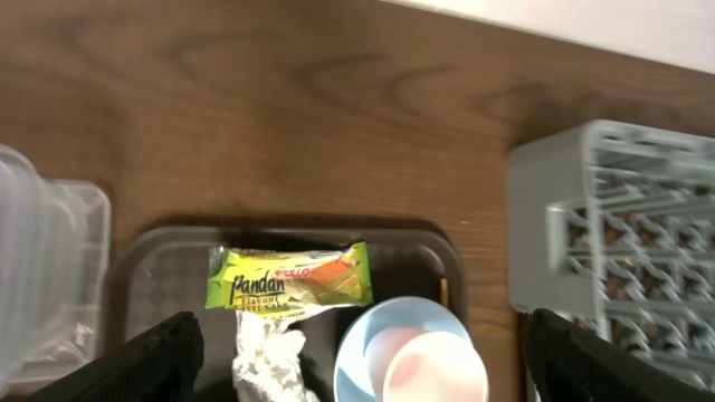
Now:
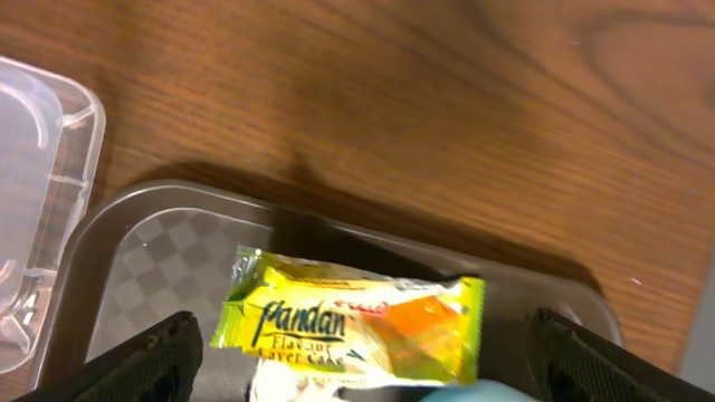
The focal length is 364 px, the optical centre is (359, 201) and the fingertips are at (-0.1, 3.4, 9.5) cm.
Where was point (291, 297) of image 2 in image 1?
[247, 272]
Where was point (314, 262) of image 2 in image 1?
[258, 251]
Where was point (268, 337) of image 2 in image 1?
[239, 298]
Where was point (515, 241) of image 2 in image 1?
[381, 216]
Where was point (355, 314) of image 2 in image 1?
[289, 278]
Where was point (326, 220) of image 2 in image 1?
[260, 228]
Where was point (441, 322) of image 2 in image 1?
[345, 272]
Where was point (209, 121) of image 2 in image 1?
[173, 190]
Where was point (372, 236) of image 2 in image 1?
[290, 231]
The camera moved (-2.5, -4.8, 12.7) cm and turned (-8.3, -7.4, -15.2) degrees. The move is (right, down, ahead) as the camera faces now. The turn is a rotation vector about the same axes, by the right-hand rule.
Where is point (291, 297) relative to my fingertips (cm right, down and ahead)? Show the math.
Match in image 1: (247, 272)
Lens distortion: small
Without the rotation = (247, 272) rotated by (8.3, 7.4, 15.2) degrees = (290, 193)
Parallax in y = 193 - 297 = -104 px
Pixels from centre = 193 - 201 = -8 px
Depth = (focal length × move down - pixels from centre × move ahead) / parallax = (364 × (-4.8) - (-8) × 12.7) / (-104) = (-1747.2 - (-101.6)) / (-104) = -1645.6 / (-104) = 15.8 cm
Right of the camera = (x - centre x) × depth / focal length = (291 - 359) × 15.8 / 364 = -3.0 cm
Down from the camera = (y - centre y) × depth / focal length = (297 - 201) × 15.8 / 364 = 4.2 cm
From the fingertips = (right, down, depth) - fingertips = (-3.0, 4.2, 15.8) - (-0.1, 3.4, 9.5) = (-2.9, 0.8, 6.3) cm
Is that point where the fingertips would close? no
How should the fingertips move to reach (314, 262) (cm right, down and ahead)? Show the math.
Match in image 1: (258, 251)
Lens distortion: small
Without the rotation = (258, 251) rotated by (8.3, 7.4, 15.2) degrees = (305, 177)
Parallax in y = 177 - 262 = -85 px
Pixels from centre = 177 - 201 = -24 px
Depth = (focal length × move down - pixels from centre × move ahead) / parallax = (364 × (-4.8) - (-24) × 12.7) / (-85) = (-1747.2 - (-304.8)) / (-85) = -1442.4 / (-85) = 17.0 cm
Right of the camera = (x - centre x) × depth / focal length = (314 - 359) × 17.0 / 364 = -2.1 cm
Down from the camera = (y - centre y) × depth / focal length = (262 - 201) × 17.0 / 364 = 2.8 cm
From the fingertips = (right, down, depth) - fingertips = (-2.1, 2.8, 17.0) - (-0.1, 3.4, 9.5) = (-2.0, -0.6, 7.5) cm
Is that point where the fingertips would close? no
